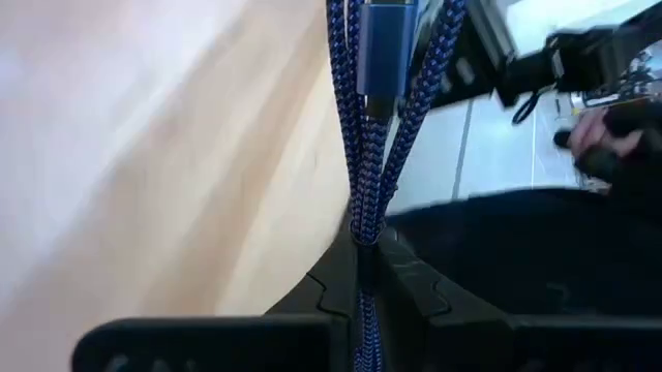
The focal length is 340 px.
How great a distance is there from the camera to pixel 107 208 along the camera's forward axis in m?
0.145

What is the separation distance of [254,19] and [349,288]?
205 millimetres

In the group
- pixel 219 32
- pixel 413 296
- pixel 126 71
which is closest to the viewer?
pixel 413 296

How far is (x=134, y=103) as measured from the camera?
15.8 centimetres

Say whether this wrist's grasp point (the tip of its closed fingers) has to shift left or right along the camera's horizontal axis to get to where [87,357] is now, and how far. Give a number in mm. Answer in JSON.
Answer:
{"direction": "left", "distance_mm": 37}

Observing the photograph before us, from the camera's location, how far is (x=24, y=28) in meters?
0.132

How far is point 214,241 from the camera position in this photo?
0.586 feet

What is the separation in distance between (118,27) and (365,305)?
16.8 cm

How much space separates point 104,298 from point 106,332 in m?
0.132

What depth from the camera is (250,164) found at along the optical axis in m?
0.201

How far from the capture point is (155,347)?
35 mm

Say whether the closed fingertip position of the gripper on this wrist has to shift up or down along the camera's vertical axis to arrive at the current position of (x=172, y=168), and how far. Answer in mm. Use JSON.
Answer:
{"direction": "up", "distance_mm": 29}

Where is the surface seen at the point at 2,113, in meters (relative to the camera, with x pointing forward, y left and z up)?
(0.124, 0.124, 0.028)

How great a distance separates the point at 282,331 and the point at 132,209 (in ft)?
0.479

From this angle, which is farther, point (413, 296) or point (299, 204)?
point (299, 204)

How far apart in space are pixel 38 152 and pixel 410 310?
0.151 m

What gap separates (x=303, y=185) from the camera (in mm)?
230

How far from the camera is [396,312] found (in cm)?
7.1

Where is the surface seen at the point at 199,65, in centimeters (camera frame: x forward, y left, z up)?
(18.5, 7.5, 6.8)

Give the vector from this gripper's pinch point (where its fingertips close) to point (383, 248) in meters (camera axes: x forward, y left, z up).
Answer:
(-0.019, -0.003, 0.003)

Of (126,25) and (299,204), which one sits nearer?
(126,25)

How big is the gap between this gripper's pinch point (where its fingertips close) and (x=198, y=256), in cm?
10.2

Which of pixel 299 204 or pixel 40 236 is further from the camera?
pixel 299 204

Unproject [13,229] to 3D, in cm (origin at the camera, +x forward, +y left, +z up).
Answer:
(12.3, 11.8, -1.5)

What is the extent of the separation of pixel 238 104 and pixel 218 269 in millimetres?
96

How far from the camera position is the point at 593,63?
1.471 ft

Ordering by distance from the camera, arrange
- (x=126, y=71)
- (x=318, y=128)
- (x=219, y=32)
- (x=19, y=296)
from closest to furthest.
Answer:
(x=19, y=296) < (x=126, y=71) < (x=219, y=32) < (x=318, y=128)
